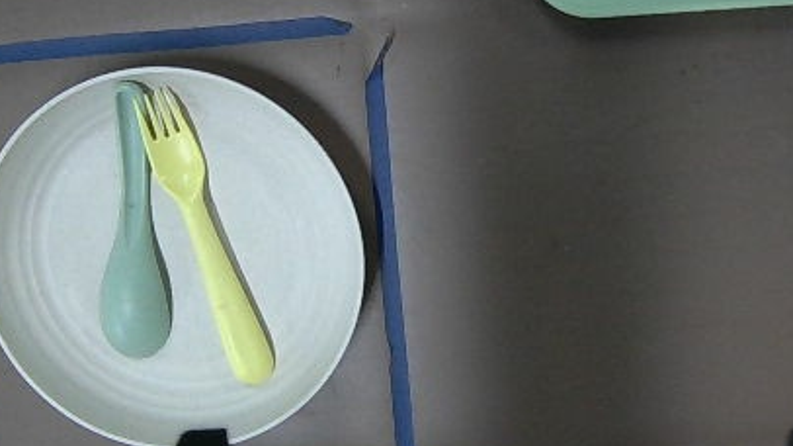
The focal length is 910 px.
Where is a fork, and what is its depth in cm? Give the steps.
Location: (176, 157)
Edges: (152, 93), (260, 382)
Apparent size = sqrt((260 - 152)**2 + (382 - 93)**2) = 309 px
Actual size ~ 16.2 cm
Distance = focal length * actual size / apparent size = 910 * 16.2 / 309 = 47.7 cm
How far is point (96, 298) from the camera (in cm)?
48.5
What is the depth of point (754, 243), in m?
0.461
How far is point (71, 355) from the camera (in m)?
0.492
